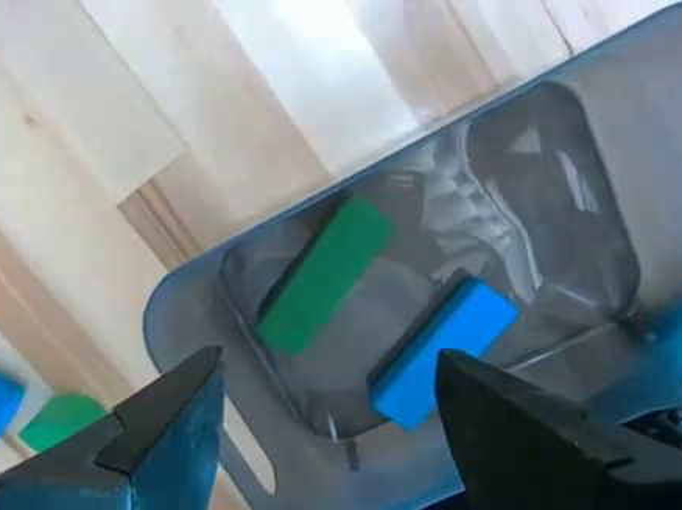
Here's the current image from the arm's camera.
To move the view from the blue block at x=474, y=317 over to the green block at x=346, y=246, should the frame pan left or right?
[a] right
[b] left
b

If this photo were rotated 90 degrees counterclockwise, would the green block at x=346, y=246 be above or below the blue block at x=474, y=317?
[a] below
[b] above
a

